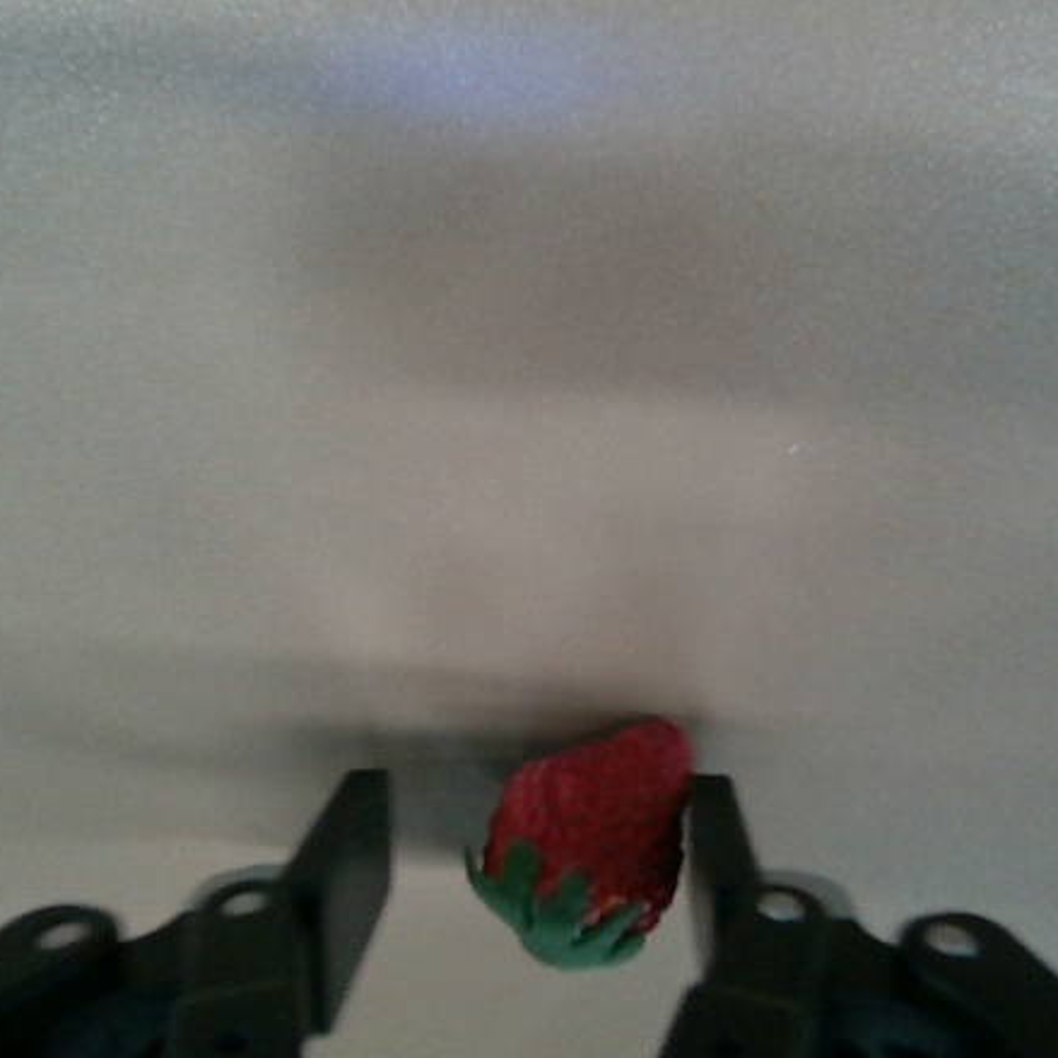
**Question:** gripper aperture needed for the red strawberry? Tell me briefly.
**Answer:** Looks like 3.0 cm.

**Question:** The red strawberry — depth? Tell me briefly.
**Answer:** 13.9 cm, roughly.

